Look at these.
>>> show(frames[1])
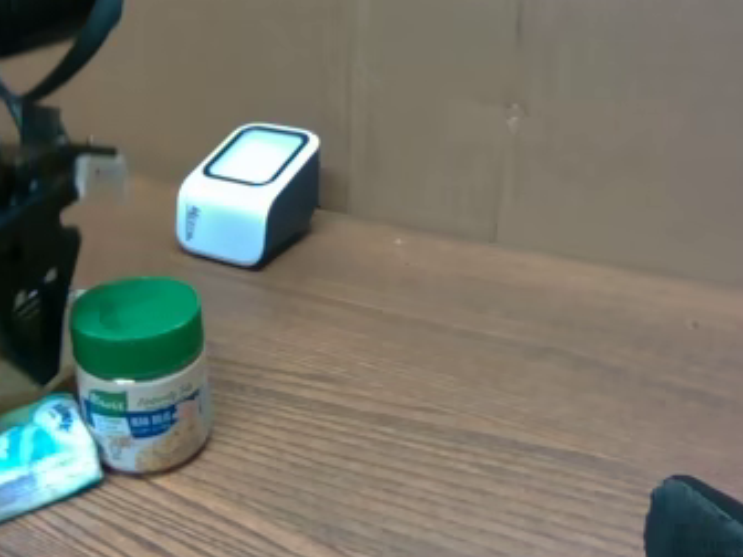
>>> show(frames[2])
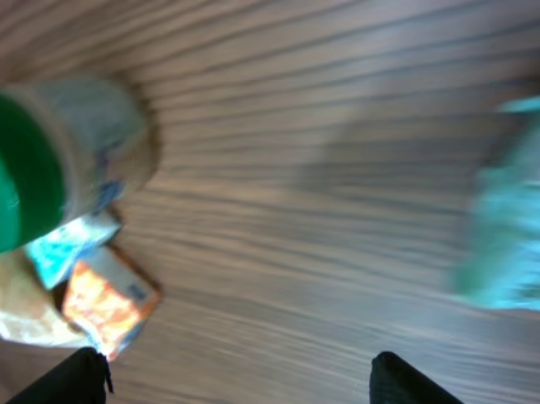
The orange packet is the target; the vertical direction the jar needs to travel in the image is down.
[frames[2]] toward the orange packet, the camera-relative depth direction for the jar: farther
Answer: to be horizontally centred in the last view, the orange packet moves right.
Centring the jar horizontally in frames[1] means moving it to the right.
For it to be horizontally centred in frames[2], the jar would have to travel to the right.
